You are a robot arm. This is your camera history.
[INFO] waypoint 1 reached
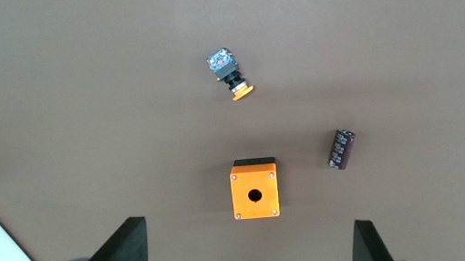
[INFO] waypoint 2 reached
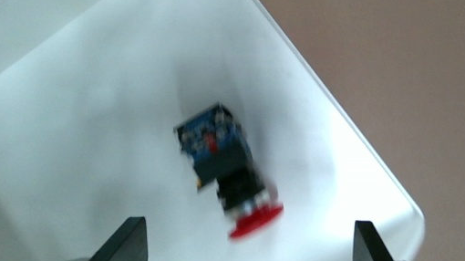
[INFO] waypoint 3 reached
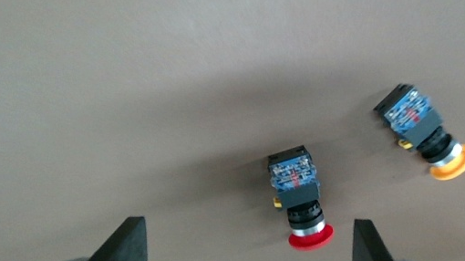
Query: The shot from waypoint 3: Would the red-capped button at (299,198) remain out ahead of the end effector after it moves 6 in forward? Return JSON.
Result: {"estimate": false}
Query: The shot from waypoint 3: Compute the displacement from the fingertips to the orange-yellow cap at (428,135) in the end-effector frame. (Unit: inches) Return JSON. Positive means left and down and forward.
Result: {"left_in": -5.1, "down_in": -0.7, "forward_in": 4.5}
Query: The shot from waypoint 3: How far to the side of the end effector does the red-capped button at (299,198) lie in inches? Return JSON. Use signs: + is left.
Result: {"left_in": -1.2}
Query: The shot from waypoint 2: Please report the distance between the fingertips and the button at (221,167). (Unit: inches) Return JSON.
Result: {"estimate_in": 2.3}
